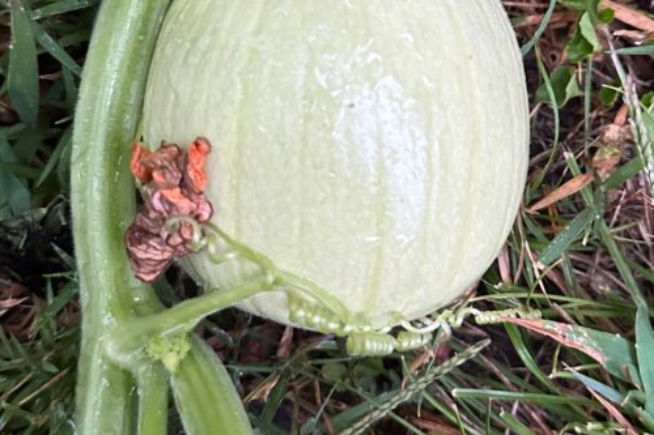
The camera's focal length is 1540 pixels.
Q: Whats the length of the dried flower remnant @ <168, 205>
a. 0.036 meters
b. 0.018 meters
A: a
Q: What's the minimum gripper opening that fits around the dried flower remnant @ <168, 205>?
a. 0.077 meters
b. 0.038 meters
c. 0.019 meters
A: c
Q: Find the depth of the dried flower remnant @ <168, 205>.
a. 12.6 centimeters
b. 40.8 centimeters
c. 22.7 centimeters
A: b
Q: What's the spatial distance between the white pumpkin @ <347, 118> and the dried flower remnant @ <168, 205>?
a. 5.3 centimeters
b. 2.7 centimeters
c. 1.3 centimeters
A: a
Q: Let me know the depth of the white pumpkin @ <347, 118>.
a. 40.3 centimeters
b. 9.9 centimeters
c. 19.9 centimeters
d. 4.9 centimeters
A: a
